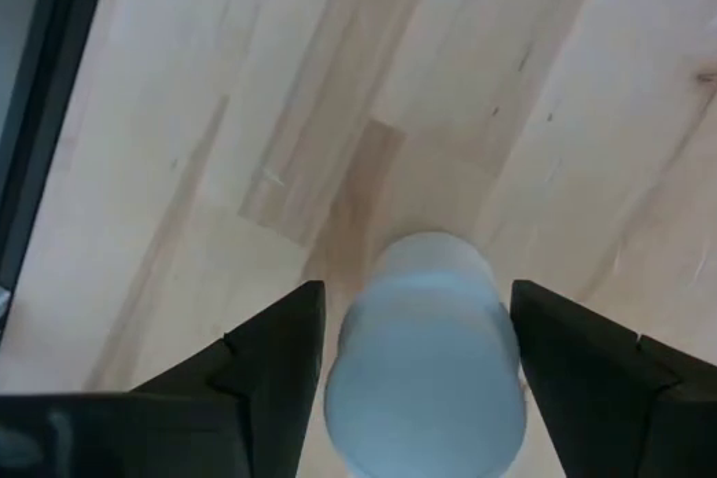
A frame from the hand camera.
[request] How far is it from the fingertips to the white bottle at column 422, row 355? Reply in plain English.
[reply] Approximately 1.1 inches.
